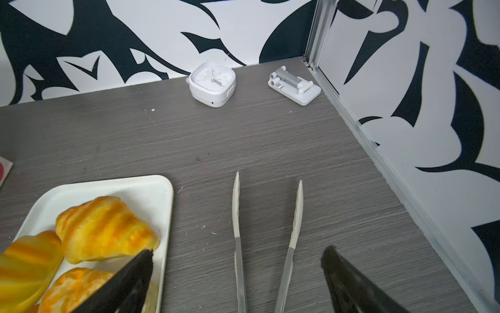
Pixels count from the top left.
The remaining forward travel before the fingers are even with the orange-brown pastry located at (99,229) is 10 cm.
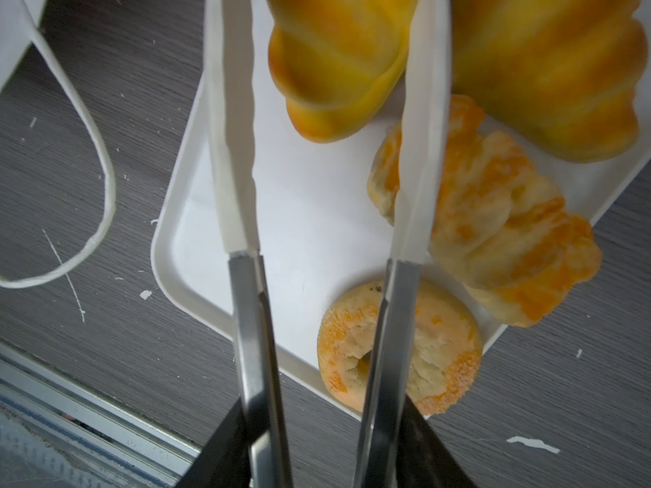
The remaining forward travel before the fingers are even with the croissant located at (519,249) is 4 cm.
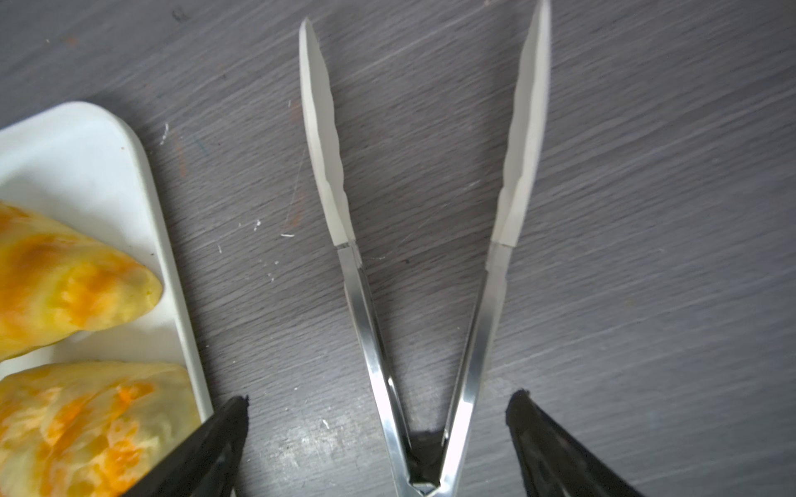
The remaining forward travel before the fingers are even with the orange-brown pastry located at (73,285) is 5 cm.
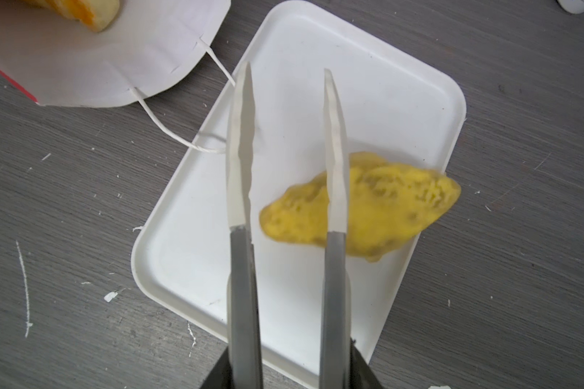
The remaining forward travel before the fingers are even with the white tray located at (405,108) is 21 cm.
